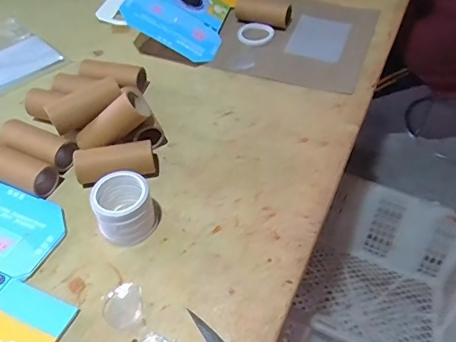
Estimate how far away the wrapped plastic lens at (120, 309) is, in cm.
35.1
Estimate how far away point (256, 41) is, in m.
0.604
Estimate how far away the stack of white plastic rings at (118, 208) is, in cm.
38.4
